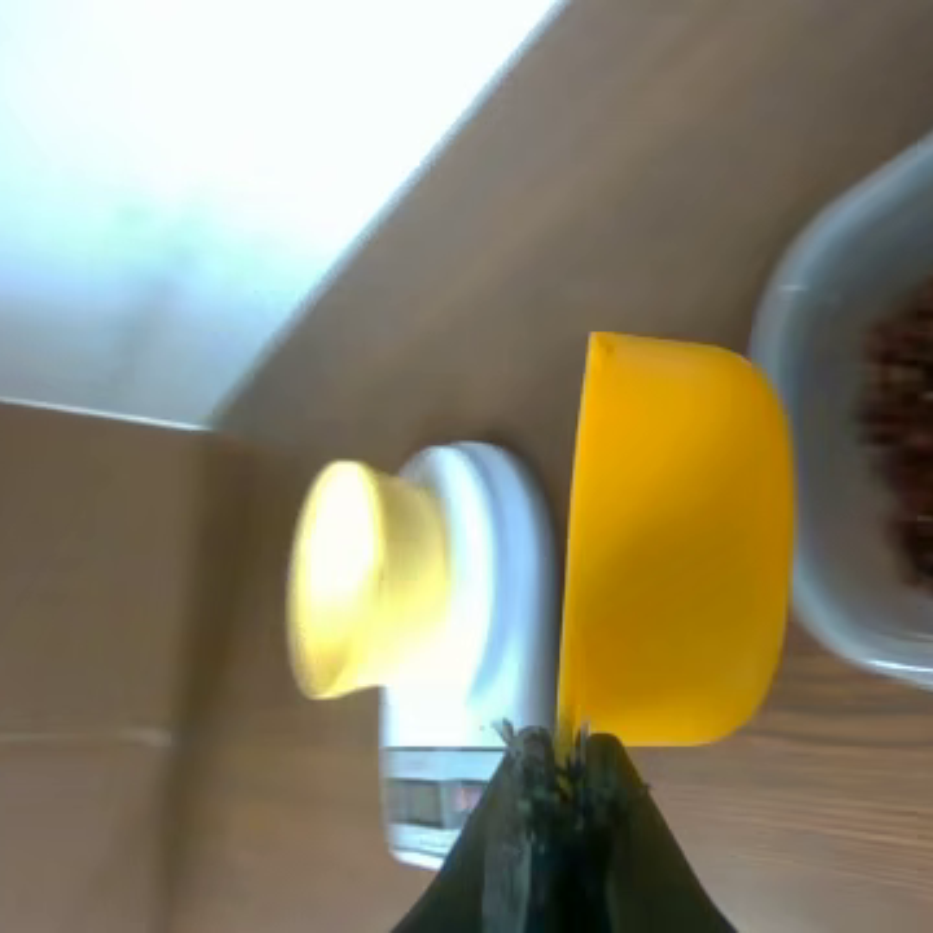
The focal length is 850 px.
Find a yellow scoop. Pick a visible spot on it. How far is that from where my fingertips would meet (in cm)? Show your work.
Where the fingertips would meet: pixel (576, 774), depth ~ 9.5 cm
Yellow scoop: pixel (680, 506), depth ~ 11.2 cm
Ahead = object depth - fingertip depth = 11.2 - 9.5 = 1.7 cm
Right of the fingertips ~ 1.4 cm
Down from the fingertips ~ -2.9 cm
Distance = sqrt(ahead**2 + right**2 + down**2) = sqrt(1.7**2 + 1.4**2 + (-2.9)**2) = 3.6 cm
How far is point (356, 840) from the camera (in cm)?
56.2
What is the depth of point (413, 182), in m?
0.65
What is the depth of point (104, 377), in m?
1.00
